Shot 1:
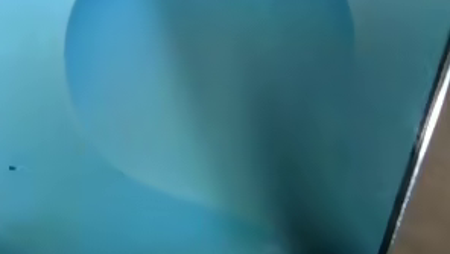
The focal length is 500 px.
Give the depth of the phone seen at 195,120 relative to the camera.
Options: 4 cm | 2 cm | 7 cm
7 cm

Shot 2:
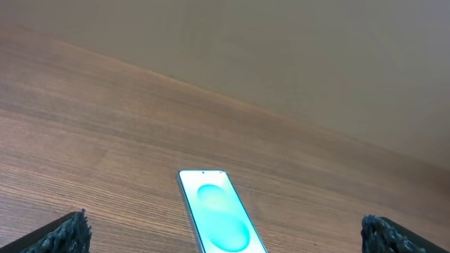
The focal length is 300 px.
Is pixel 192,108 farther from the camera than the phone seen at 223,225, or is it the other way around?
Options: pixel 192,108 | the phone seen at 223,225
pixel 192,108

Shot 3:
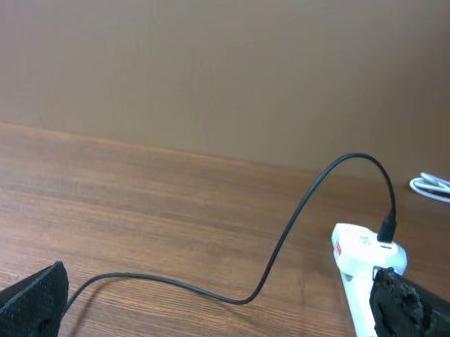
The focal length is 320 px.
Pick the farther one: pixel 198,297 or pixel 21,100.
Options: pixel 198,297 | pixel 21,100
pixel 21,100

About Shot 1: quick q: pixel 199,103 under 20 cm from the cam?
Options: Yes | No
Yes

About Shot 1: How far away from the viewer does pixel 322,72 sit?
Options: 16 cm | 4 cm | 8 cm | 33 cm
8 cm

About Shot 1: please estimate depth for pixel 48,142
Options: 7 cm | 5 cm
7 cm

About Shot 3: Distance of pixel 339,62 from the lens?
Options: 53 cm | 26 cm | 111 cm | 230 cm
53 cm

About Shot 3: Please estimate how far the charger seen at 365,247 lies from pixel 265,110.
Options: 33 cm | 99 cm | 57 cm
33 cm

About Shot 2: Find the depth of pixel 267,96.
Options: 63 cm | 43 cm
63 cm

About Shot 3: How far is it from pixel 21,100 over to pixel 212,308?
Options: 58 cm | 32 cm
58 cm

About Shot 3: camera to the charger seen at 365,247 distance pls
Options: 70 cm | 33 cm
33 cm

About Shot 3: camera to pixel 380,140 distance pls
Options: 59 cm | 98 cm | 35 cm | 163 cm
59 cm

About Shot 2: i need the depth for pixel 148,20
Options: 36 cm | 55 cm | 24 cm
55 cm

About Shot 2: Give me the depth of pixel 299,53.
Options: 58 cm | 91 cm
58 cm

